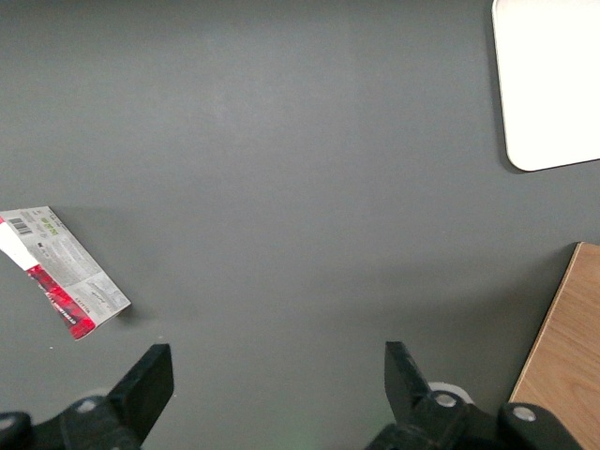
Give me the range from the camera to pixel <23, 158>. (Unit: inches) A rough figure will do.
I'd estimate 23 in.

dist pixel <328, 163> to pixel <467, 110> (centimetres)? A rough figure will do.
Estimated: 22 cm.

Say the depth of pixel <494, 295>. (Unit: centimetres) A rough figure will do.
That's 58 cm.

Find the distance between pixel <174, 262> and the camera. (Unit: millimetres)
It's roughly 605 mm from the lens.

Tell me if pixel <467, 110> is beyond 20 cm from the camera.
Yes

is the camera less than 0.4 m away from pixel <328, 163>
No

